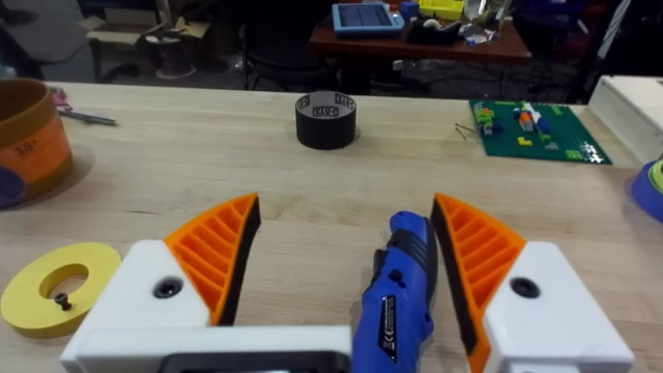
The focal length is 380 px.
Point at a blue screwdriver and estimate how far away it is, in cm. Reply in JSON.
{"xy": [394, 285], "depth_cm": 29.6}
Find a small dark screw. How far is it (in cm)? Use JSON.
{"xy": [62, 302], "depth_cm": 29.4}
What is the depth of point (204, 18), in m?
3.16
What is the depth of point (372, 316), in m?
0.28
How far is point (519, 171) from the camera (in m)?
0.49
